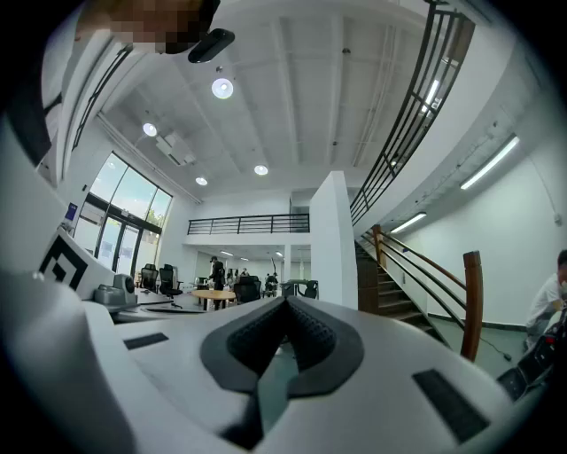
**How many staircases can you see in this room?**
There is one staircase.

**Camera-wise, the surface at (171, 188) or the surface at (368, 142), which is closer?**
surface at (368, 142)

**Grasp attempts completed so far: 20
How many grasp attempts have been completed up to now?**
20 grasp attempts

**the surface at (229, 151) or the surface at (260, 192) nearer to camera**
surface at (229, 151)

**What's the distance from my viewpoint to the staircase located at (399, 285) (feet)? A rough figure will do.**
6

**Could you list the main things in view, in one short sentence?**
I can see a gripper, a staircase with wooden posts, balcony railings, tall windows, ceiling lights, office chairs, a table and some people.

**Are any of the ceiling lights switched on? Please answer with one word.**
Yes

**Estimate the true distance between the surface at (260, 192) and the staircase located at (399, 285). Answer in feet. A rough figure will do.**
21

